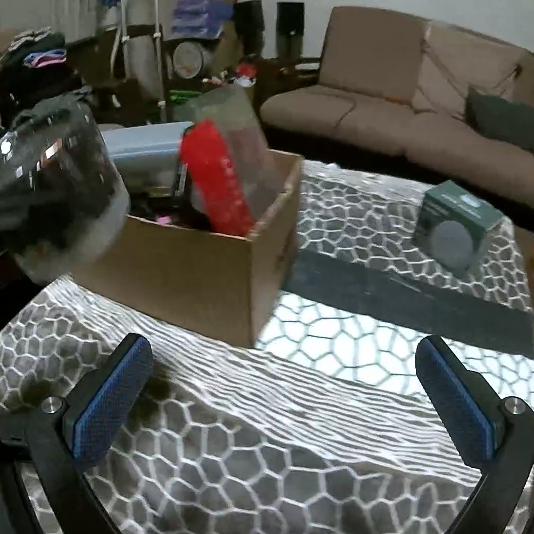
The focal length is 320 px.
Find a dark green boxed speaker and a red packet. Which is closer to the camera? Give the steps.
Dark green boxed speaker: pixel (458, 220), depth ≈ 40.4 cm
Red packet: pixel (219, 184), depth ≈ 23.4 cm
Depths: 23.4 < 40.4
Answer: red packet
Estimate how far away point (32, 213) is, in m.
0.10
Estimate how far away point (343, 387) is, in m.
0.30
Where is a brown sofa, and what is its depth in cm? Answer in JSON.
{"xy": [464, 101], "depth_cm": 118.5}
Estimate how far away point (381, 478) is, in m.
0.22
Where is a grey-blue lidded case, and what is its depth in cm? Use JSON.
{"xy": [143, 147], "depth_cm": 29.5}
